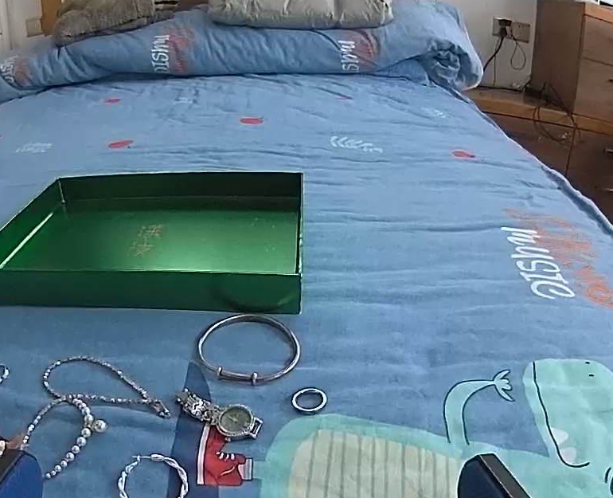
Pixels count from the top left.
How far are the bed seen at (399, 182) and the green tray seen at (128, 290) from each other? -> 395 millimeters
In this picture, how far from the camera is the bed seen at (399, 182)? -> 634 millimeters
What is the distance between the camera and the green tray seen at (128, 290)? -> 360 millimeters
Range to pixel (330, 228)? -> 506 millimeters
What is the distance between the camera and the watch seen at (224, 415)? -> 279 millimeters
In this picture, how far from the camera is pixel (308, 333)? -> 355 millimeters
